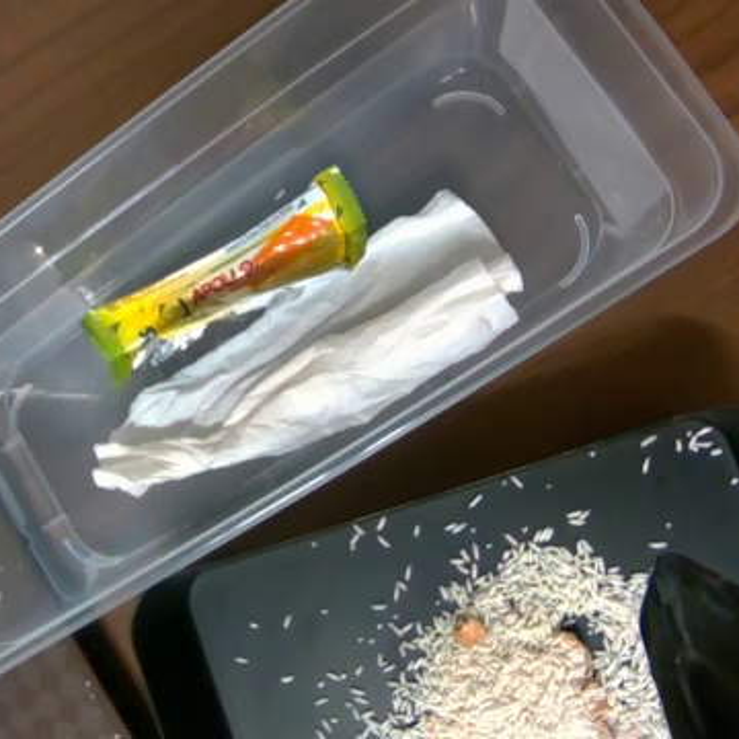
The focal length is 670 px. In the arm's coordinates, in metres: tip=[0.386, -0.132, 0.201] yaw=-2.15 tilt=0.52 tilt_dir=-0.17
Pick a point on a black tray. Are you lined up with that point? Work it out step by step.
Black tray: at (729, 503)
Spot straight below the gripper: (411, 463)
Offset right in the image ≈ 0.129 m
Offset up in the image ≈ -0.013 m
Image right, in the arm's axes = (cos(yaw), sin(yaw)) = (cos(-2.15), sin(-2.15)) = (-0.547, -0.837)
Image up, in the arm's axes = (-sin(yaw), cos(yaw)) = (0.837, -0.547)
Move = offset right · image right + offset up · image up = 0.129 · (-0.547, -0.837) + (-0.013) · (0.837, -0.547) = (-0.081, -0.101) m
Goal = tip + move = (0.386, -0.132) + (-0.081, -0.101) = (0.305, -0.233) m
Distance to move = √((-0.081)² + (-0.101)²) = 0.129 m
Lined up (within 0.02 m)? 0.129 ≥ 0.02, so no
